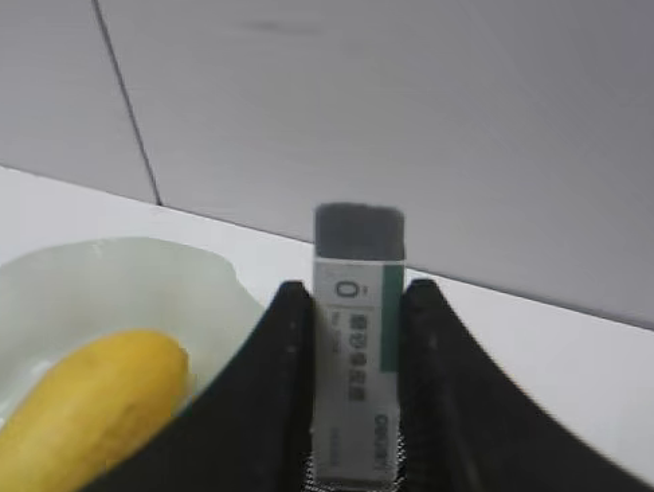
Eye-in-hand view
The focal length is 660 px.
Query: What depth does the camera see the white eraser at?
Result: 4.4 inches.
Query: Am I right that the spot at pixel 325,195 is closer to the camera than the spot at pixel 407,405, or not?
Result: No.
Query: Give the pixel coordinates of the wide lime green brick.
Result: There isn't a wide lime green brick in this view.
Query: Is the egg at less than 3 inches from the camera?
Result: I'd need a view that shows the egg, and this one doesn't.
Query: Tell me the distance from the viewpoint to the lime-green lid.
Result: I can't answer that: there isn't a lime-green lid in the photo.
